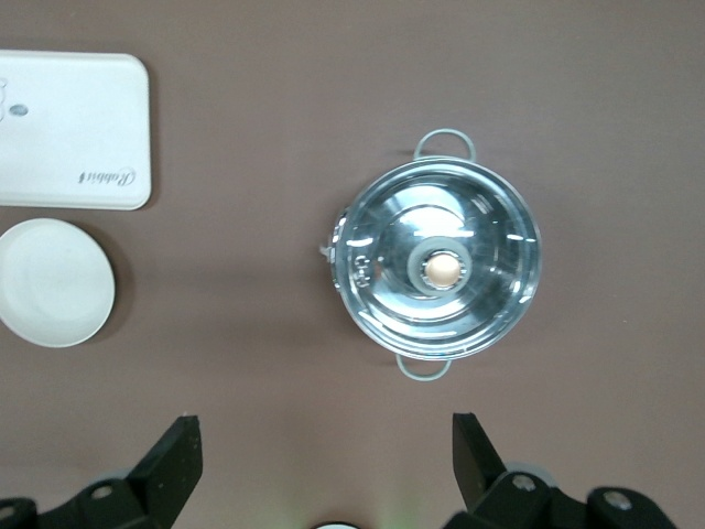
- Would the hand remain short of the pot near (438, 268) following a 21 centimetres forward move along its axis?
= Yes.
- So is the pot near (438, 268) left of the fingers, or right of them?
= right
